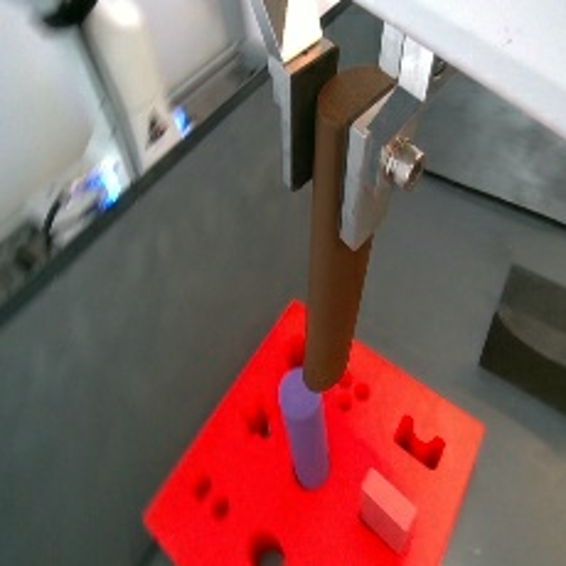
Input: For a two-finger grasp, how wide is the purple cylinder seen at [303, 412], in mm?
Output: 28 millimetres
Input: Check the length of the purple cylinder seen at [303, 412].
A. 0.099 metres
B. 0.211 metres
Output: A.
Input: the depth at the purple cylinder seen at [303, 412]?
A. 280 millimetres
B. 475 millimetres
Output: A.
